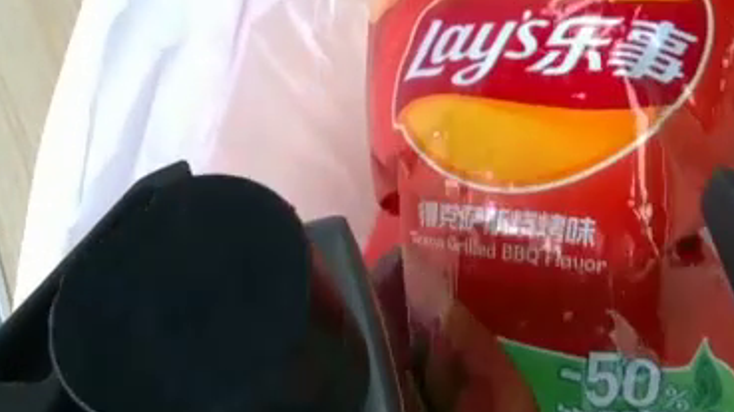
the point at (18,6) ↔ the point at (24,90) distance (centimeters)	8.0
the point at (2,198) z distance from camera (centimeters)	29.6
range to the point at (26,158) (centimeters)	30.8
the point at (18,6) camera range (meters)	0.387
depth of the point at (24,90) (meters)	0.338
